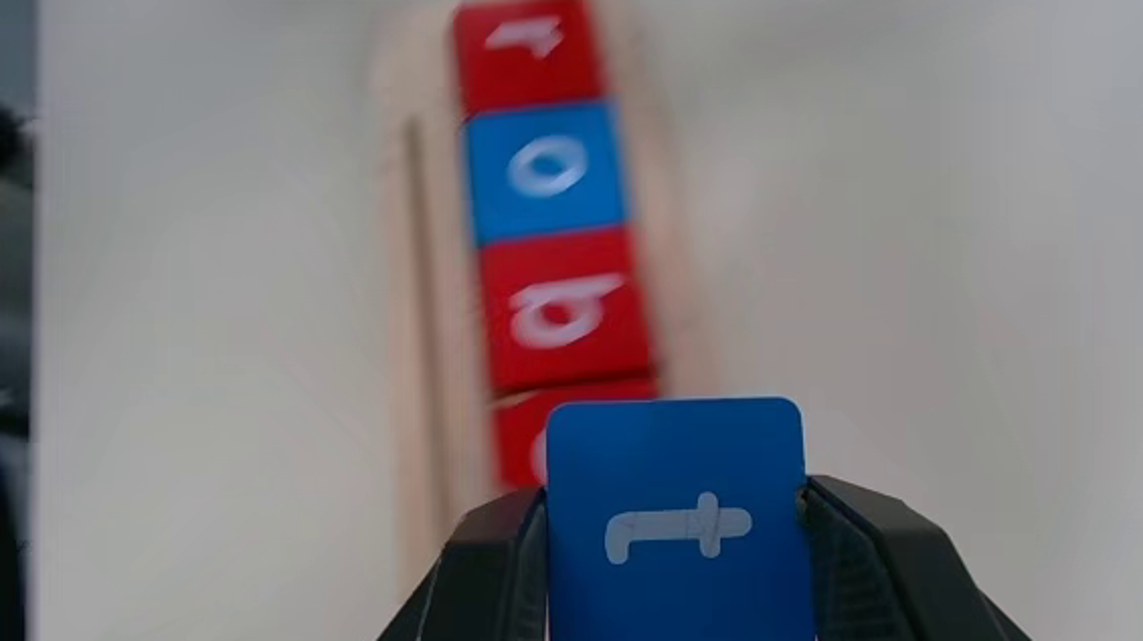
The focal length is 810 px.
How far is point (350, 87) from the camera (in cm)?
19.1
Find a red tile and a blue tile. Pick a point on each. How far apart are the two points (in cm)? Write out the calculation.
Red tile: pixel (522, 49), depth ≈ 18.4 cm
Blue tile: pixel (541, 164), depth ≈ 17.5 cm
Gap in the image plane ≈ 3.0 cm
Depth gap = 18.4 − 17.5 = 0.9 cm
Distance = √(gap in the image plane² + depth gap²) = √(3.0² + 0.9²) = 3.1 cm
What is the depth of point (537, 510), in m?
0.093
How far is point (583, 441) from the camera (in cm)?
9.9
